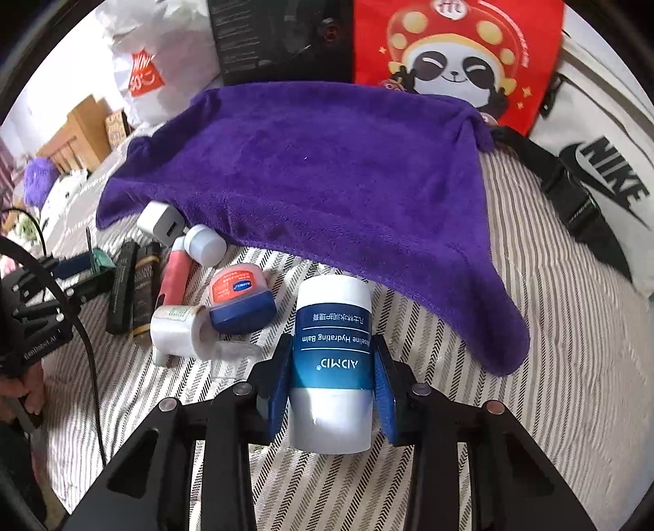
<question>Estimate, in the real 3D scene, the distance from pixel (x=328, y=338) to pixel (x=354, y=65). A rough figure will do. Write numbers in words.</question>
<answer>Three hundred nine millimetres</answer>
<question>How far off is pixel (x=493, y=193) from pixel (x=378, y=437)? A rough figure will do. Write numbers in words.</question>
<answer>Two hundred nine millimetres</answer>
<question>camera distance: pixel (x=354, y=65) less than pixel (x=446, y=256)? Return a boolean.</question>
<answer>False</answer>
<question>Which is nearer to us in this shot, pixel (x=516, y=284) or pixel (x=408, y=112)?</question>
<answer>Pixel (x=516, y=284)</answer>
<question>As seen in the photo, which lies farther from the camera: pixel (x=493, y=193) or pixel (x=328, y=338)?</question>
<answer>Pixel (x=493, y=193)</answer>
<question>What distance is pixel (x=378, y=437) from the camera at? A rough figure will do. Write numbers in words.</question>
<answer>One hundred three millimetres</answer>
<question>If you stretched a string from pixel (x=446, y=256) straight to pixel (x=516, y=284), how long would it be? A rough figure will do. Write numbers in words.</question>
<answer>Eighty-two millimetres</answer>
